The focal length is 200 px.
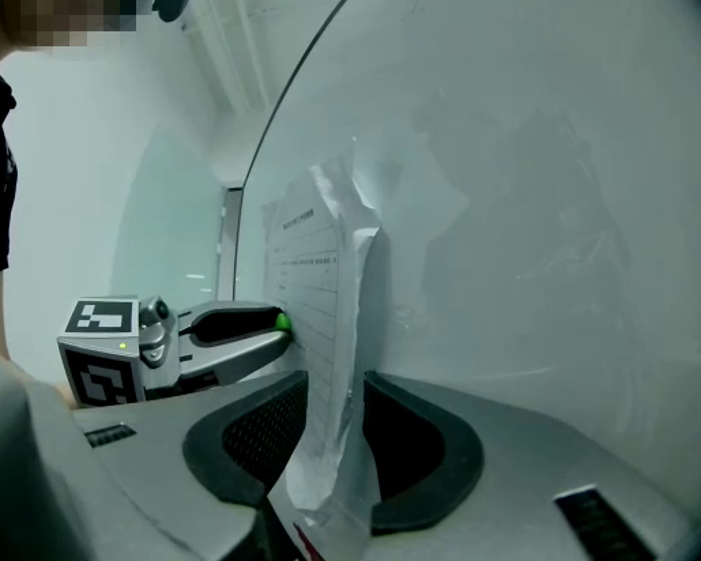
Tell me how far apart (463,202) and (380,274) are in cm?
5.1

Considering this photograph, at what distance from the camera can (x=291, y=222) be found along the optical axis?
0.646 ft

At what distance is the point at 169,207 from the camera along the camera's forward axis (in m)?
1.023

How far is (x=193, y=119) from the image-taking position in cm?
127.7

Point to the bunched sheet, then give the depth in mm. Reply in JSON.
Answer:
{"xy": [321, 287], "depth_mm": 146}

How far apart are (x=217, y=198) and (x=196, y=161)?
0.370m

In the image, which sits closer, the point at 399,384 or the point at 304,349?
the point at 399,384

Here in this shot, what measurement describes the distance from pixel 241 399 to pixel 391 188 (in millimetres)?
116

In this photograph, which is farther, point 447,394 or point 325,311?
point 325,311

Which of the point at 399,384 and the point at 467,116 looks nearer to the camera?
the point at 467,116

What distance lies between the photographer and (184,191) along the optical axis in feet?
3.742

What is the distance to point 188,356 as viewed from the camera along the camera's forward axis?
0.133 m

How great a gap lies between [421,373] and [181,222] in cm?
167.3

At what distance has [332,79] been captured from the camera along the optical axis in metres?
0.157

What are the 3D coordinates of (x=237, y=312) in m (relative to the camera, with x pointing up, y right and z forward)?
(-0.034, -0.116, 0.194)

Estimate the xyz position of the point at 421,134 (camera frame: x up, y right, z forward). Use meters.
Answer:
(0.070, 0.035, 0.083)

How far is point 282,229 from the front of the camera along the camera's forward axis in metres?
0.220

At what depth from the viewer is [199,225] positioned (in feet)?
4.351
